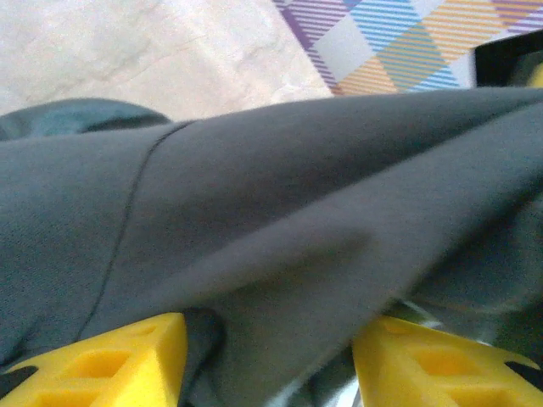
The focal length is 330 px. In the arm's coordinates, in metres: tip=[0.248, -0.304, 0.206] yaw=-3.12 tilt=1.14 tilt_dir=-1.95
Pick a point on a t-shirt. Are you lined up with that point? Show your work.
T-shirt: at (280, 212)
Where the gripper would land if it went straight down: (83, 370)
Offset right in the image: about -0.012 m (measured in the arm's xy plane; from this camera angle, the point appears right of the landing spot)
Offset up in the image: about 0.024 m
Image right, in the arm's axes = (cos(yaw), sin(yaw)) = (cos(-3.12), sin(-3.12)) = (-1.000, -0.022)
Image up, in the arm's axes = (-sin(yaw), cos(yaw)) = (0.022, -1.000)
Move = offset right * image right + offset up * image up = -0.012 * (-1.000, -0.022) + 0.024 * (0.022, -1.000) = (0.013, -0.024) m
Goal = tip + move = (0.248, -0.304) + (0.013, -0.024) = (0.261, -0.328) m
Length of the move = sqrt(0.013^2 + (-0.024)^2) = 0.027 m
Lined up (within 0.02 m)? 0.027 >= 0.02, so no
